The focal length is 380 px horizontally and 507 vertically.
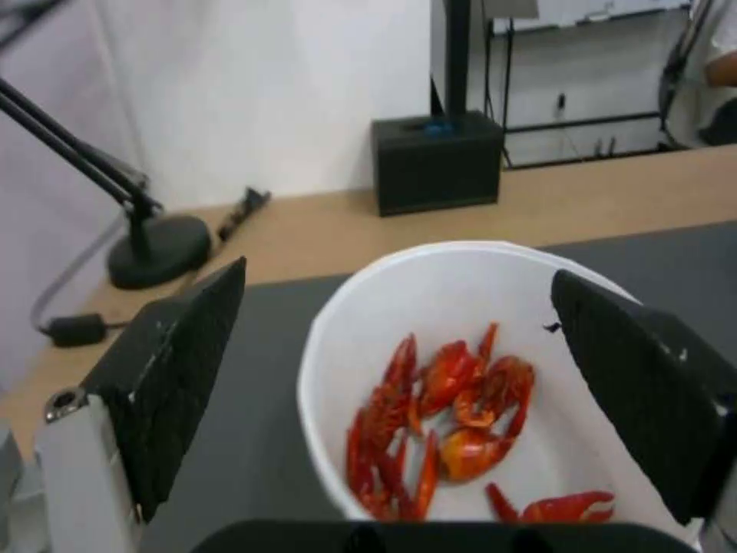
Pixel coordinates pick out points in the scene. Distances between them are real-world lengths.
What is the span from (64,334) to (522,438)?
1.668 ft

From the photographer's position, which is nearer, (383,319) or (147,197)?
(383,319)

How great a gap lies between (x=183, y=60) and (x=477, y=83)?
249.4 cm

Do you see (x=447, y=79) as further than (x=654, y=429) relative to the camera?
Yes

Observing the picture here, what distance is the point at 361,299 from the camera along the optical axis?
0.310m

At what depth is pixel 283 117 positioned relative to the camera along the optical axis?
2.217 feet

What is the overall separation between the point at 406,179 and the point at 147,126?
0.474 meters

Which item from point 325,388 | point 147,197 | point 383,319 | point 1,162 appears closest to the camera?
point 325,388

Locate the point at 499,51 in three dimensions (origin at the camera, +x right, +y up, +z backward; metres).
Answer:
(0.931, 1.205, -2.644)

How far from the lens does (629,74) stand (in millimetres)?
2857

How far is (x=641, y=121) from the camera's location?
296.2 centimetres

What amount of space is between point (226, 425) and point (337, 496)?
0.202 m

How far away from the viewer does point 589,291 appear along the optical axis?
0.334ft

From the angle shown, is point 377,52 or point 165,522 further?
point 377,52

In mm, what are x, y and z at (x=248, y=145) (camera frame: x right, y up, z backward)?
(-223, 183, -690)

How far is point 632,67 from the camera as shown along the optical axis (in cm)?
284.3

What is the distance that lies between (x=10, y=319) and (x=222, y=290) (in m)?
0.931

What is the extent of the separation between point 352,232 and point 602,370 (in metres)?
0.517

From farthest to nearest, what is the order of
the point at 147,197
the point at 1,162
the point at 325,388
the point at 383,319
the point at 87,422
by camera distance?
the point at 1,162 → the point at 147,197 → the point at 383,319 → the point at 325,388 → the point at 87,422

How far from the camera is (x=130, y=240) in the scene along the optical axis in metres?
0.557

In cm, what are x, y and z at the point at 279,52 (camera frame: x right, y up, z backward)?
(-15.3, 28.8, -63.7)

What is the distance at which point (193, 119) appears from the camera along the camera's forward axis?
66.8cm

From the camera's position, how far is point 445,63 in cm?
79.7
